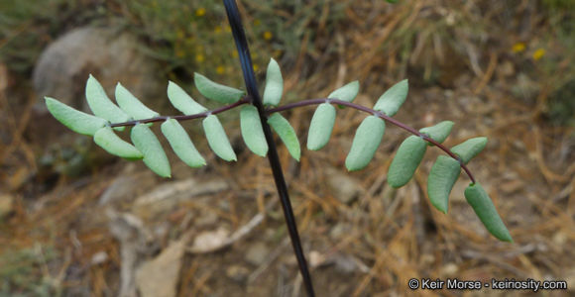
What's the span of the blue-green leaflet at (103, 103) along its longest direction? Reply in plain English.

1.1 cm or so.

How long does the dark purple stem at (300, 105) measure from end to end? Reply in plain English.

I'd say 7.1 cm.

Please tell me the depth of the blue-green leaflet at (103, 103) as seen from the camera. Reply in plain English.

Roughly 9.8 cm.

